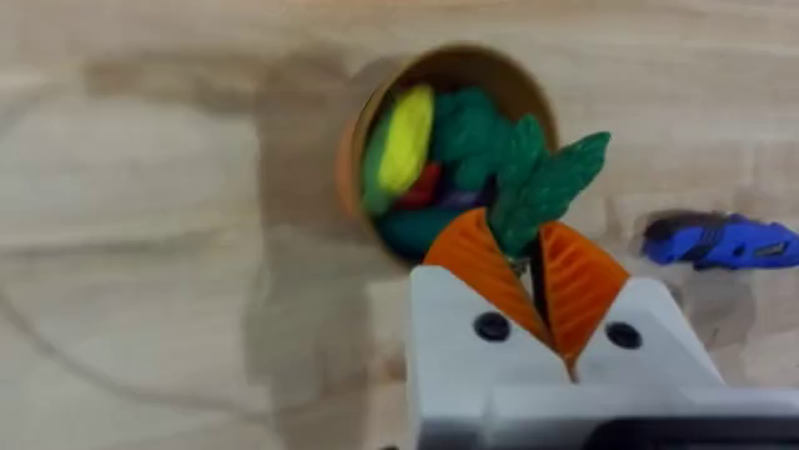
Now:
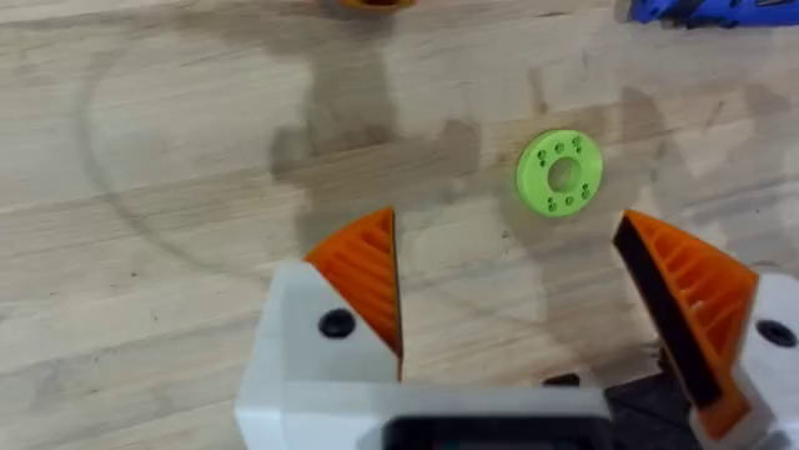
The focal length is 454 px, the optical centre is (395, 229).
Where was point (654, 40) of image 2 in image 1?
[663, 273]
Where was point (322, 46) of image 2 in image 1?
[350, 278]
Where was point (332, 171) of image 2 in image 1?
[344, 414]
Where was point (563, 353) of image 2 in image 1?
out of view
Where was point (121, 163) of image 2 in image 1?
[85, 416]
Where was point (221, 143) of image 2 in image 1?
[218, 387]
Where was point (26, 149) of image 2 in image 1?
out of view
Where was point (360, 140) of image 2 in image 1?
[379, 378]
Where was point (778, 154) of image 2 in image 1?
[765, 377]
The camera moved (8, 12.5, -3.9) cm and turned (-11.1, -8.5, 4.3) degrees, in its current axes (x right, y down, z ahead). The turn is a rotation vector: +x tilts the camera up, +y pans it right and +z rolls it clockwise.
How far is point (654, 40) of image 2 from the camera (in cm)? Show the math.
Match in image 1: (663, 273)
Lens distortion: small
With the camera's turn undone = (663, 273) rotated by (11.1, 8.5, -4.3) degrees = (764, 159)
Parallax in y = 159 − 40 = 119 px
Pixels from centre = 159 − 229 = -70 px
Depth = (focal length × move down − pixels from centre × move ahead) / parallax = (454 × 12.5 − (-70) × (-3.9)) / 119 = (5675 − 273) / 119 = 5402 / 119 = 45.4 cm
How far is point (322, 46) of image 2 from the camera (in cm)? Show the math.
Match in image 1: (350, 278)
Lens distortion: small
With the camera's turn undone = (350, 278) rotated by (11.1, 8.5, -4.3) degrees = (418, 190)
Parallax in y = 190 − 46 = 144 px
Pixels from centre = 190 − 229 = -39 px
Depth = (focal length × move down − pixels from centre × move ahead) / parallax = (454 × 12.5 − (-39) × (-3.9)) / 144 = (5675 − 152.1) / 144 = 5522.9 / 144 = 38.4 cm
